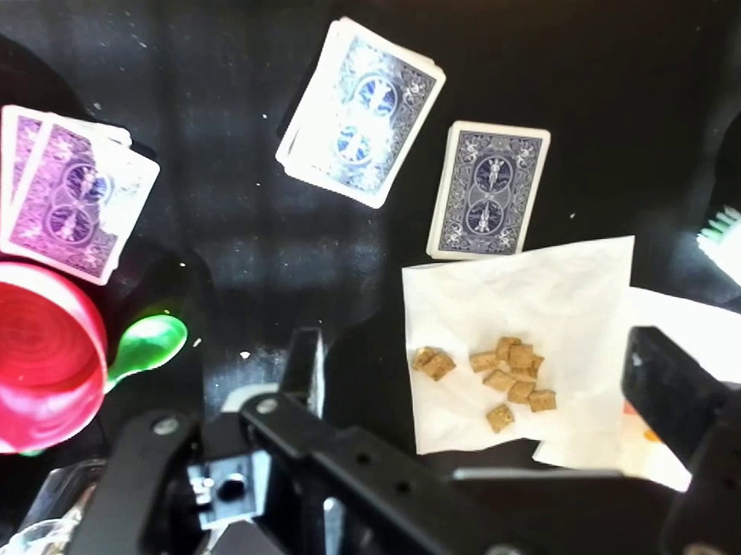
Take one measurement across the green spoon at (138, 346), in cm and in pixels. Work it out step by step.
Actual size ≈ 3.3 cm
Edges: (128, 326), (150, 369)
Size in the image = sqrt((150 - 128)^2 + (369 - 326)^2) = 48 px
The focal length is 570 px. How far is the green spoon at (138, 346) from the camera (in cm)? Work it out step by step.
Depth = focal length * actual size / size in the image = 570 * 3.3 / 48 = 39.2 cm
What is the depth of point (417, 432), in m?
0.443
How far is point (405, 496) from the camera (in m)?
0.083
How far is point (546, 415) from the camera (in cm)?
45.2
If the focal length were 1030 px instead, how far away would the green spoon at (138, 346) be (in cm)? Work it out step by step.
Depth = focal length * actual size / size in the image = 1030 * 3.3 / 48 = 70.8 cm
